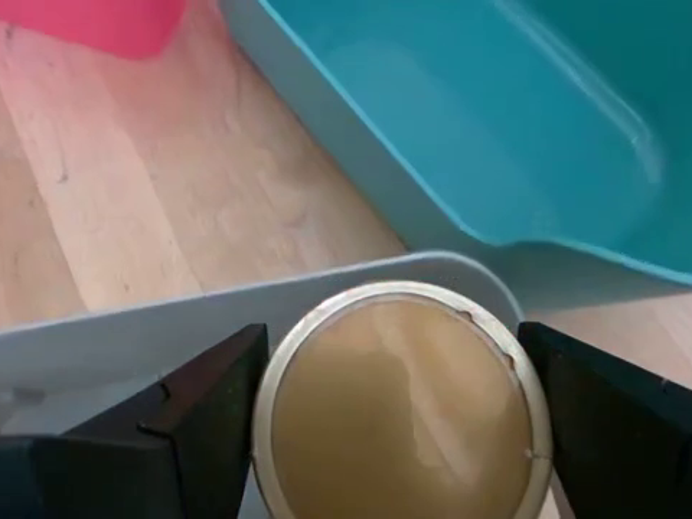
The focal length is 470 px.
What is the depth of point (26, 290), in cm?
20.1
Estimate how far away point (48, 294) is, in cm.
20.2
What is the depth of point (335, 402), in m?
0.088
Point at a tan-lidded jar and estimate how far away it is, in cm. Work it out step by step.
Position in the image: (400, 426)
Edge pixels: (257, 400), (544, 400)
Span in the image = 544 - 257 = 287 px
Actual span ~ 5.5 cm
Depth = focal length * actual span / span in the image = 470 * 5.5 / 287 = 9.0 cm
